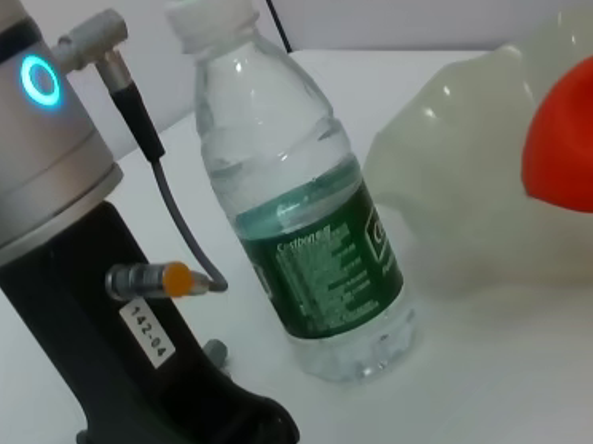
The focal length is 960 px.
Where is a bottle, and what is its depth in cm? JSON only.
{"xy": [281, 164], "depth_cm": 38.5}
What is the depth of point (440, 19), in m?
0.736
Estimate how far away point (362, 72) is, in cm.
78.8
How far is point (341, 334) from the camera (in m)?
0.419
